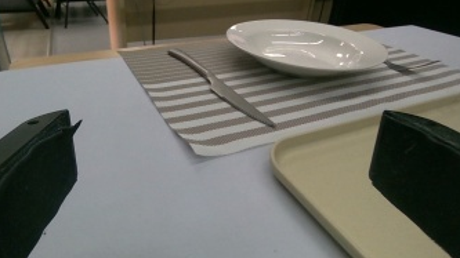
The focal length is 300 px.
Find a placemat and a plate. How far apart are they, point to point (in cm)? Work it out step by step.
Placemat: at (310, 105), depth ≈ 33.1 cm
Plate: at (305, 48), depth ≈ 47.0 cm
Gap across the image ≈ 10.6 cm
Depth gap = 47.0 - 33.1 = 13.9 cm
Straight-line distance = √(gap across the image² + depth gap²) = √(10.6² + 13.9²) = 17.5 cm
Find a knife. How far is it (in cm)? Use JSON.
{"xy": [221, 90], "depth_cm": 34.8}
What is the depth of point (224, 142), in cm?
26.5
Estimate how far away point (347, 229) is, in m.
0.185
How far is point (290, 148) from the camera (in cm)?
25.1
